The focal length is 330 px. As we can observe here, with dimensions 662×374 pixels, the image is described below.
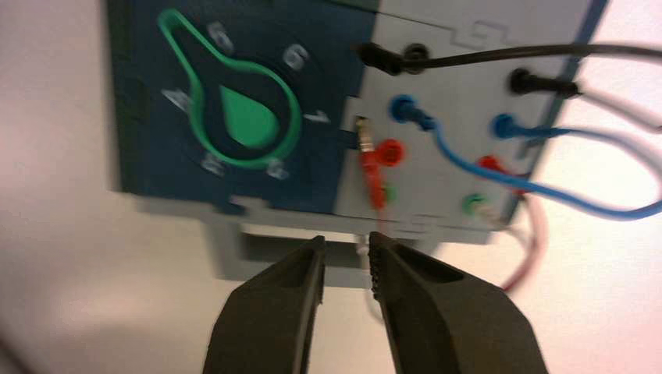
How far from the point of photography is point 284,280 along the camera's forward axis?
3.54 inches

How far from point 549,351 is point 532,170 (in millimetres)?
319

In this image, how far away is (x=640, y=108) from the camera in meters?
0.28

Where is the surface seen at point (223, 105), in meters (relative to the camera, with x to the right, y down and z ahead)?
(-0.041, -0.031, 0.127)

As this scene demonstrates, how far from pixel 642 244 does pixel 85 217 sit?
512 mm

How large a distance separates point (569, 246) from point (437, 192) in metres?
0.24

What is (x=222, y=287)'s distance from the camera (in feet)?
0.94

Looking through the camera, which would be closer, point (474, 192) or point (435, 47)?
point (435, 47)

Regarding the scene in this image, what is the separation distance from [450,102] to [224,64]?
10.6 centimetres

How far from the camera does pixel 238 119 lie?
130 millimetres

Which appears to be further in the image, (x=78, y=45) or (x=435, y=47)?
(x=78, y=45)

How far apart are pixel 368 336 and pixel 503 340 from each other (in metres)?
0.29

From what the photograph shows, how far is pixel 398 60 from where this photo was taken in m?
0.11

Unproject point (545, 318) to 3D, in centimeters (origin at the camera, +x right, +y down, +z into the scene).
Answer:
(23.7, 14.6, 36.1)

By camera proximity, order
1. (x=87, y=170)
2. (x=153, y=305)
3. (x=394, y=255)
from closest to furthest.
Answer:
(x=394, y=255), (x=87, y=170), (x=153, y=305)

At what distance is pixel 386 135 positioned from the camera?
163 mm

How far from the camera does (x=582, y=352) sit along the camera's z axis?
0.39 m

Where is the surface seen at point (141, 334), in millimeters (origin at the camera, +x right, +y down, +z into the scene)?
(-168, 134, 295)

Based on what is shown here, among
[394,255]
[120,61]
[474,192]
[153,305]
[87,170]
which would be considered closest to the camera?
[394,255]

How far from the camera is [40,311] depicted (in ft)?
0.89

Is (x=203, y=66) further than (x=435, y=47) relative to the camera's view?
No

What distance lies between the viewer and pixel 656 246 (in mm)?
341

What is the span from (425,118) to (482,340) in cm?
9.0
